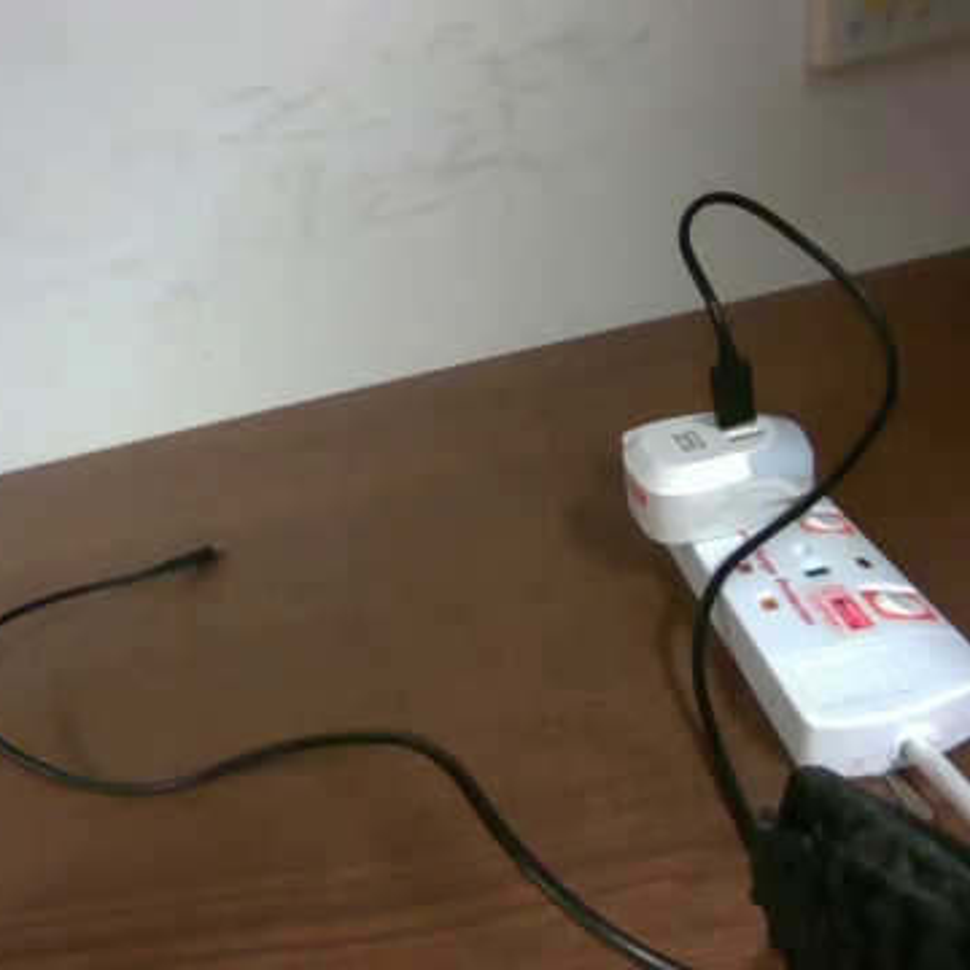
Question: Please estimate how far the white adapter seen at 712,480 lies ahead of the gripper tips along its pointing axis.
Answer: The white adapter seen at 712,480 is 23.9cm ahead.

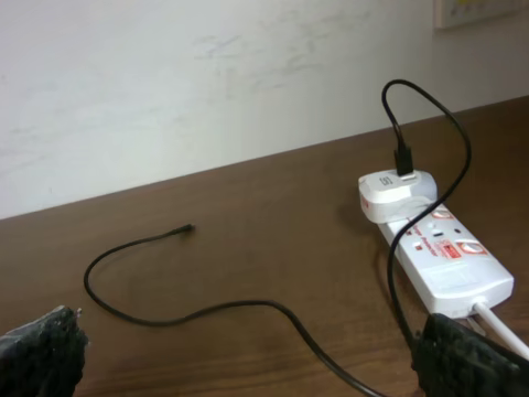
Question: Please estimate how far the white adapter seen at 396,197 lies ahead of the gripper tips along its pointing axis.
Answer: The white adapter seen at 396,197 is 23.9cm ahead.

